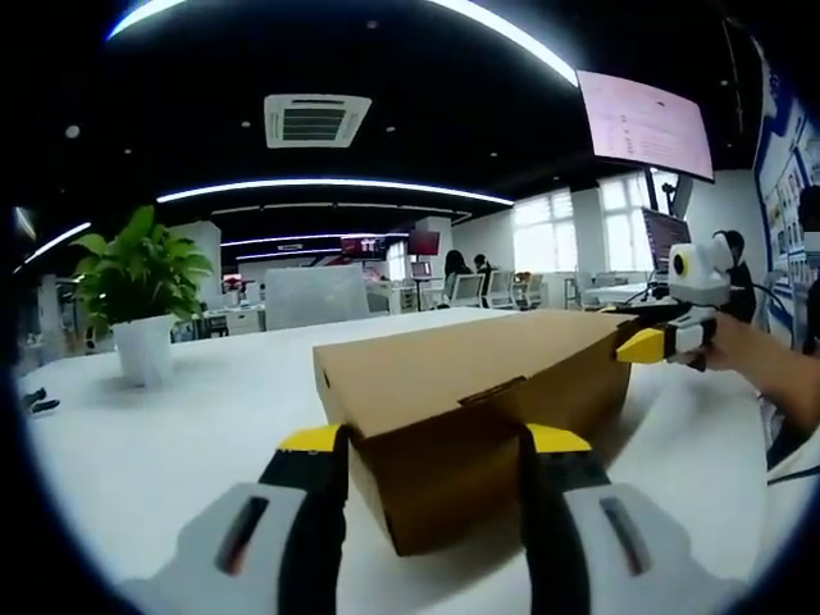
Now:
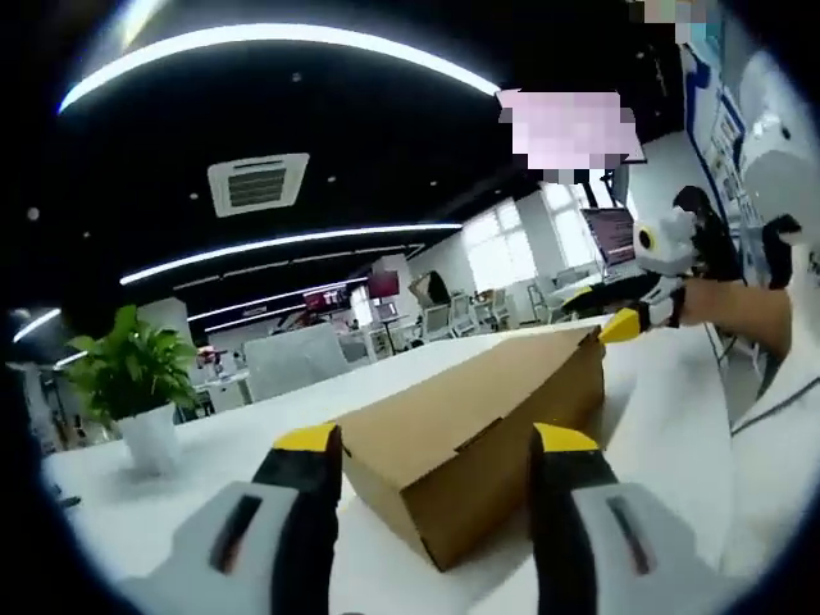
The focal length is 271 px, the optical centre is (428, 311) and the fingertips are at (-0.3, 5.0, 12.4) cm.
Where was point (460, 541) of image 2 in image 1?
[429, 526]
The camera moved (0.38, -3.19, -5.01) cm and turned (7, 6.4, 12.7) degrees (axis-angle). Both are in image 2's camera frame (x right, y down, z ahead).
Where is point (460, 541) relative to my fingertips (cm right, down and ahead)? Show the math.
Same point in image 1: (429, 526)
Lens distortion: too large to triangulate
Depth ≈ 13.4 cm
Right of the camera ≈ 2.2 cm
Down from the camera ≈ 15.7 cm
Offset = (right, down, depth) − fingertips = (2.2, 15.7, 13.4) − (-0.3, 5.0, 12.4) = (2.5, 10.7, 1.0) cm
Would closing now pinch that exact spot? no
